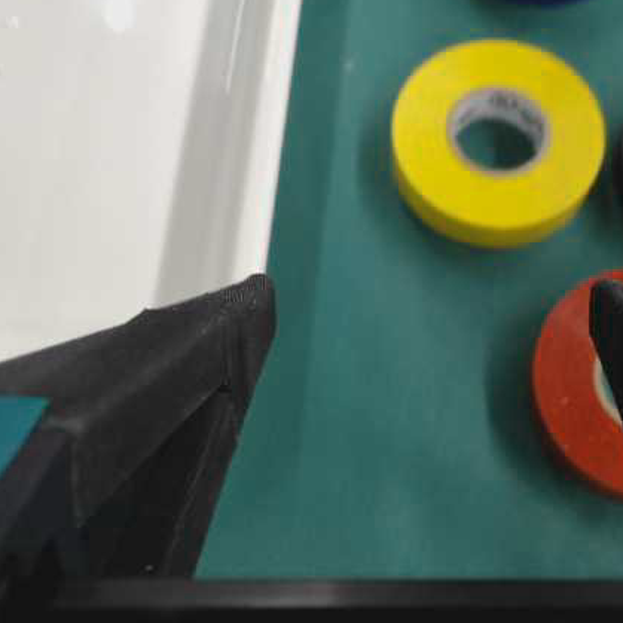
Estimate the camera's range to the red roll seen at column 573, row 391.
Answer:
Close to 296 mm.
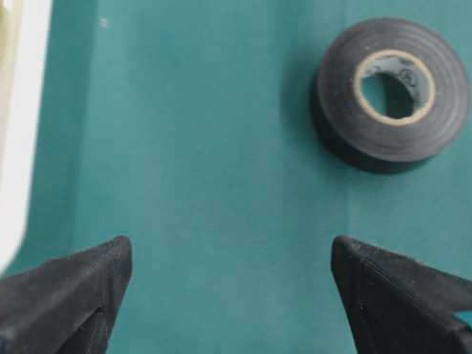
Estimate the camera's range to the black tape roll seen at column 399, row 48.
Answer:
Close to 279 mm.
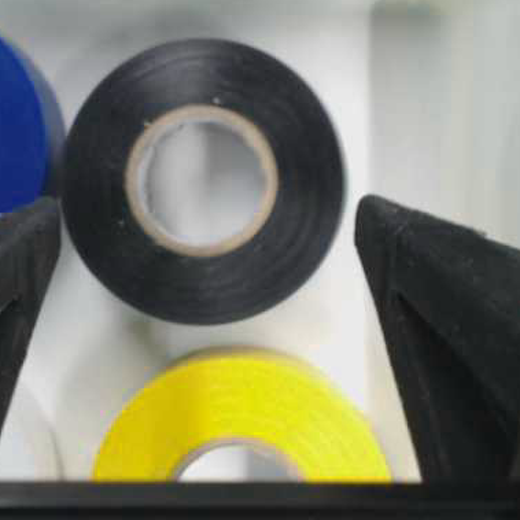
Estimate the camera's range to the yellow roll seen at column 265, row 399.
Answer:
Close to 206 mm.
